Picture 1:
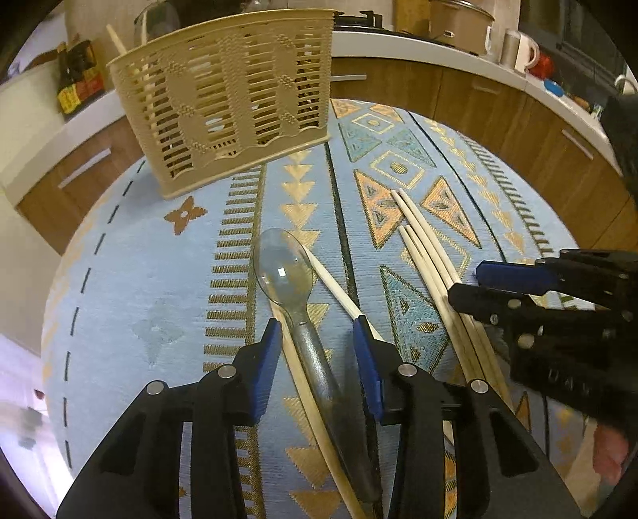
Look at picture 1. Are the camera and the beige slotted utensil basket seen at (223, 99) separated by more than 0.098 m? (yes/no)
Yes
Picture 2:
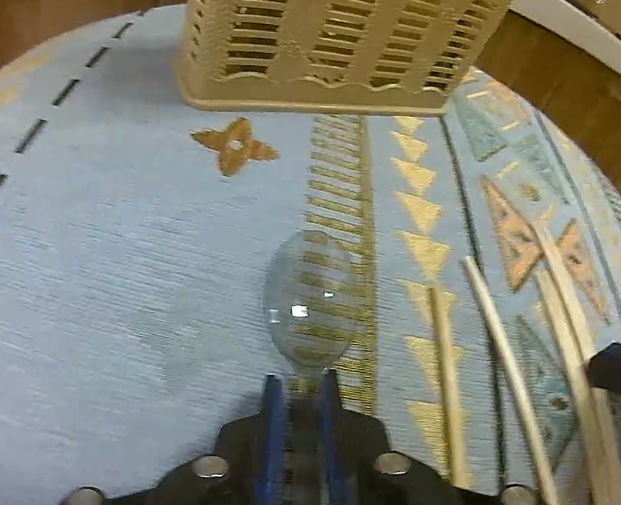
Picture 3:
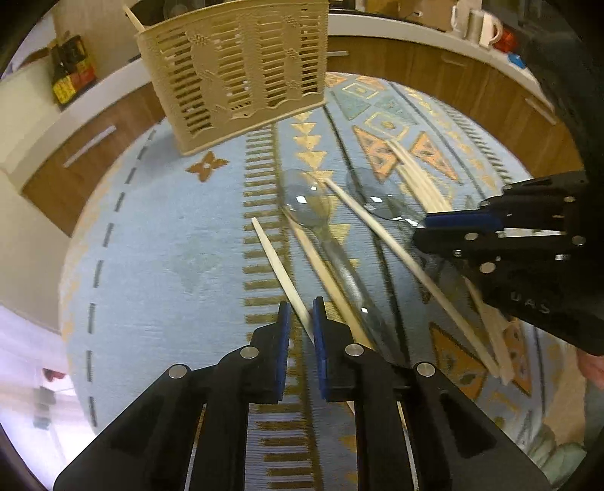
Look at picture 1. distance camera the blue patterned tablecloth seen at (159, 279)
Roughly 0.152 m
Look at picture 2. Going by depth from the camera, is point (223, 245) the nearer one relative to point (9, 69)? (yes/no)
Yes
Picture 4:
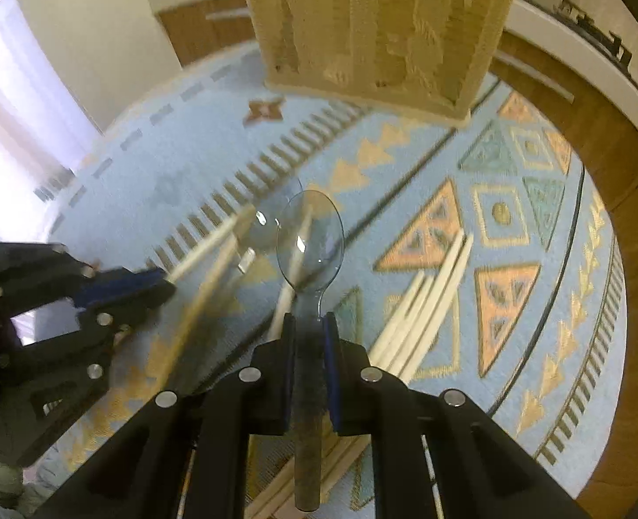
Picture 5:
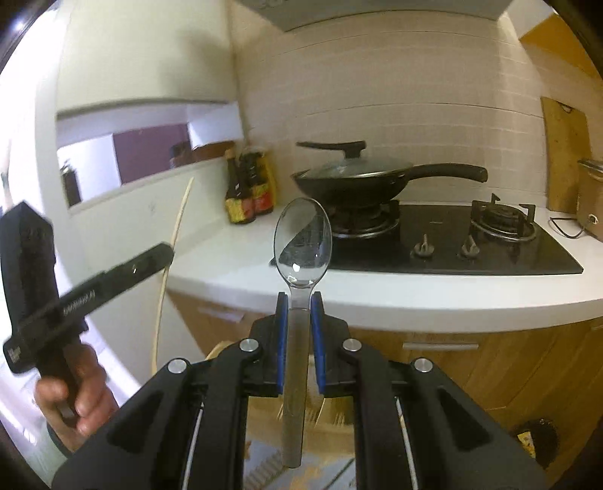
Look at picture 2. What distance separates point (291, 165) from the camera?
Roughly 0.199 m
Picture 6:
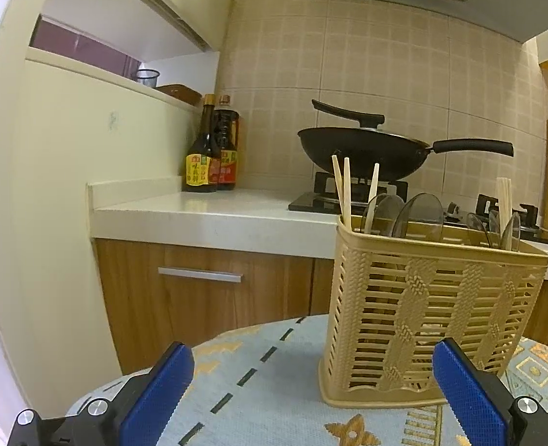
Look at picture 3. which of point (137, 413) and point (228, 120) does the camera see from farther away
Point (228, 120)
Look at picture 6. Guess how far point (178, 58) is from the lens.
Roughly 0.970 m
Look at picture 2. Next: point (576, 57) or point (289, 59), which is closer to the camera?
Point (289, 59)
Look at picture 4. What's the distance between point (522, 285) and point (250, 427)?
Roughly 0.170 m
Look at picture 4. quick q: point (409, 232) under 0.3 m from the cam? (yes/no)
Yes
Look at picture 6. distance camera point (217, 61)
Roughly 0.950 m
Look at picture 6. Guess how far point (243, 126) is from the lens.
Roughly 1.002 m
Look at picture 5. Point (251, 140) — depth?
Roughly 0.933 m
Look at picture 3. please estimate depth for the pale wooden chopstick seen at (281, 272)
Roughly 0.145 m
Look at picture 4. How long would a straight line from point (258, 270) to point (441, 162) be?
Roughly 0.146 m
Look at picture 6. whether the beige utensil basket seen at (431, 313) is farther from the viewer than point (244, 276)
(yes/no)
No
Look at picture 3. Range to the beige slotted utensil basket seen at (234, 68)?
Roughly 0.157 m
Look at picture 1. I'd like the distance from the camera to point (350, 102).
Roughly 0.312 m
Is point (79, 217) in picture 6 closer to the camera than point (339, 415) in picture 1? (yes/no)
No
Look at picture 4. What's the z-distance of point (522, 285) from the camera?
Roughly 0.137 m
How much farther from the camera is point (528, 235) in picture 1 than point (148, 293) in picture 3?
0.034 m
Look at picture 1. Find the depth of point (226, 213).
Roughly 0.184 m
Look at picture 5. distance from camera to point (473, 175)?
Roughly 0.288 m
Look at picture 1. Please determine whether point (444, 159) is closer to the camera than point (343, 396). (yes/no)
No
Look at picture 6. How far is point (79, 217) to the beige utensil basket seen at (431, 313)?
Roughly 0.530 m
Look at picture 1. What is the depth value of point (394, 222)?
Roughly 0.177 m
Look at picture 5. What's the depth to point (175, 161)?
Roughly 0.778 m
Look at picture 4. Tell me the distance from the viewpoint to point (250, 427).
Roughly 0.065 m
